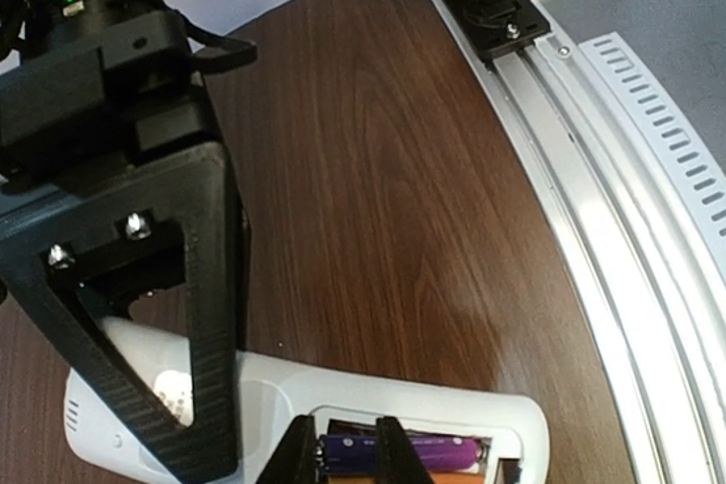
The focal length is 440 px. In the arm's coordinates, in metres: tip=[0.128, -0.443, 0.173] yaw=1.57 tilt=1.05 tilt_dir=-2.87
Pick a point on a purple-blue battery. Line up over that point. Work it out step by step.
Purple-blue battery: pixel (345, 454)
Where the gripper would land: (357, 436)
Offset right in the image ≈ -0.003 m
Offset up in the image ≈ -0.005 m
Image right, in the arm's axes = (cos(yaw), sin(yaw)) = (cos(1.57), sin(1.57)) = (0.001, 1.000)
Image up, in the arm's axes = (-sin(yaw), cos(yaw)) = (-1.000, 0.001)
Move = offset right × image right + offset up × image up = -0.003 × (0.001, 1.000) + (-0.005) × (-1.000, 0.001) = (0.005, -0.003) m
Goal = tip + move = (0.128, -0.443) + (0.005, -0.003) = (0.133, -0.446) m
Distance to move = √(0.005² + (-0.003)²) = 0.006 m
Lined up before the move (within 0.02 m)? 0.006 < 0.02, so yes
